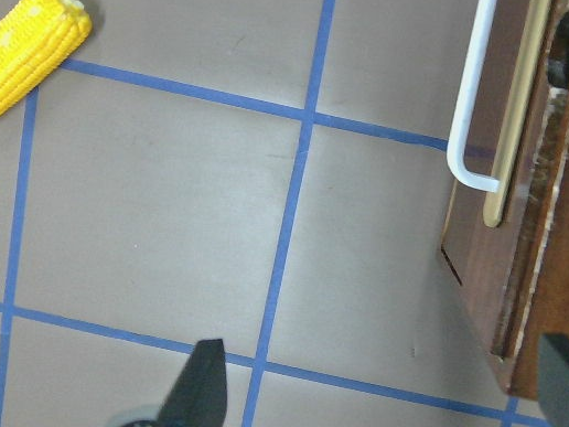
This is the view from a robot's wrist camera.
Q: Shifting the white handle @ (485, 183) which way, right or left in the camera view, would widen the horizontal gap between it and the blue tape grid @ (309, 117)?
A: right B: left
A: A
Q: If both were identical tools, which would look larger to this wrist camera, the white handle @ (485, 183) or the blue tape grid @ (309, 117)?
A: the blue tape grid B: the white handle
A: B
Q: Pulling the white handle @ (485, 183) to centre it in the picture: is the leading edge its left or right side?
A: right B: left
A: B
